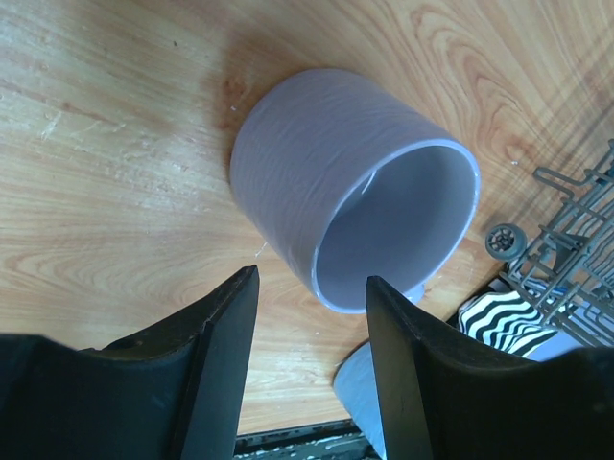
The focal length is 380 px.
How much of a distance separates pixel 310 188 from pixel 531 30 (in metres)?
0.220

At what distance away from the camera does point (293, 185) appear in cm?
15.2

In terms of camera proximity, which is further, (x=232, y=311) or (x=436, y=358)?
(x=232, y=311)

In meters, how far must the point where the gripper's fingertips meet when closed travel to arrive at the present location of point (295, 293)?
0.143

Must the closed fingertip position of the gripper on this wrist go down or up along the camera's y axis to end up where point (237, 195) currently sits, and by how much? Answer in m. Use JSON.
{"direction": "up", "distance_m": 0.038}

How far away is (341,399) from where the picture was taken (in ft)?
1.276

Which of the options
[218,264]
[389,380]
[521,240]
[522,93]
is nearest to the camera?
[389,380]

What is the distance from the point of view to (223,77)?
175 millimetres

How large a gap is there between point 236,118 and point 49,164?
8.6cm

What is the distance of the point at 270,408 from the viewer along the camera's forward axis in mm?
368

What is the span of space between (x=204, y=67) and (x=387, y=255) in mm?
131

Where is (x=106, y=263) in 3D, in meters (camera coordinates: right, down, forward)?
(-0.111, 0.016, 0.200)

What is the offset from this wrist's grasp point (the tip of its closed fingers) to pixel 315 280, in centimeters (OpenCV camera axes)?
(0.2, 0.0, 0.2)

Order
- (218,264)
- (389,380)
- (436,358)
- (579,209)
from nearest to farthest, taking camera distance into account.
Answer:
(436,358)
(389,380)
(218,264)
(579,209)

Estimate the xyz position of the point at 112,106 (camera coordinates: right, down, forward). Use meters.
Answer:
(-0.087, -0.055, 0.160)

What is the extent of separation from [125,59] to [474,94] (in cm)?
21.9

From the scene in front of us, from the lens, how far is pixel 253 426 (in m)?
0.373

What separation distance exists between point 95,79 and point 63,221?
0.230ft

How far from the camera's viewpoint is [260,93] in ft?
0.617

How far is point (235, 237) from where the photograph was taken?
231mm

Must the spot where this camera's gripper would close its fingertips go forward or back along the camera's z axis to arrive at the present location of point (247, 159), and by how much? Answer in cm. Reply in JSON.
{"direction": "forward", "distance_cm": 3.0}

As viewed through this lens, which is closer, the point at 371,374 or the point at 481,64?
the point at 481,64

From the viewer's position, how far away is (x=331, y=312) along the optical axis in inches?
12.84

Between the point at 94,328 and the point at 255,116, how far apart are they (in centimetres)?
15.6

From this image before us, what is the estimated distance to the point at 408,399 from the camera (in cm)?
8.2

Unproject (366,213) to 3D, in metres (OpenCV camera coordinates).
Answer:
(0.033, -0.013, 0.234)
